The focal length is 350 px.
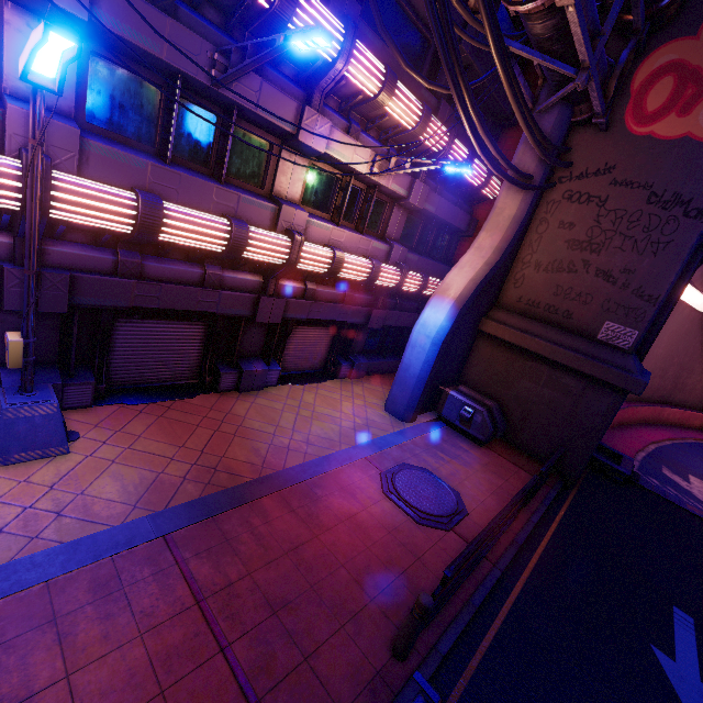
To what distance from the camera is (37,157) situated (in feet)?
16.3

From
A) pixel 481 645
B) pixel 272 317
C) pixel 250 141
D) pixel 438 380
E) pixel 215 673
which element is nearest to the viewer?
pixel 215 673

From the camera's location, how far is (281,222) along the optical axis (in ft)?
29.8

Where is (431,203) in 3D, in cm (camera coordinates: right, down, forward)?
(302, -560, 1332)

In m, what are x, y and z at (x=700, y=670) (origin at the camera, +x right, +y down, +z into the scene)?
(6.43, 5.88, 6.48)

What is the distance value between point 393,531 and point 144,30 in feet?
33.2

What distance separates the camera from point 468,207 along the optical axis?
1584 centimetres

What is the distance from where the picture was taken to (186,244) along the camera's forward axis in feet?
24.6

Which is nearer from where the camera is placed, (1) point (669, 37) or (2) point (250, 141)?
(2) point (250, 141)

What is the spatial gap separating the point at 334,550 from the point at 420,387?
21.1 ft

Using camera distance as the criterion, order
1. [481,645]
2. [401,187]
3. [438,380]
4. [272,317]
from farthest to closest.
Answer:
[438,380] → [401,187] → [272,317] → [481,645]

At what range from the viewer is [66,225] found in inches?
238

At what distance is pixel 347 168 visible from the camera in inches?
402

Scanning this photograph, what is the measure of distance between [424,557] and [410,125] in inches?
445

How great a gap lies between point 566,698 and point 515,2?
12.8 metres

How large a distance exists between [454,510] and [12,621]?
753 centimetres

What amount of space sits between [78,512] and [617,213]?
1550 centimetres

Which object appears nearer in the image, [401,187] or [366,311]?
[401,187]

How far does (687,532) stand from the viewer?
11266 millimetres

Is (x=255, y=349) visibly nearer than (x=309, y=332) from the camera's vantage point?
Yes

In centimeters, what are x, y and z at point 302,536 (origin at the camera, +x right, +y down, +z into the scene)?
(-88, 333, 633)

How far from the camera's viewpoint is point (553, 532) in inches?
357

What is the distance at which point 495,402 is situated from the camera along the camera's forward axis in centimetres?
1240
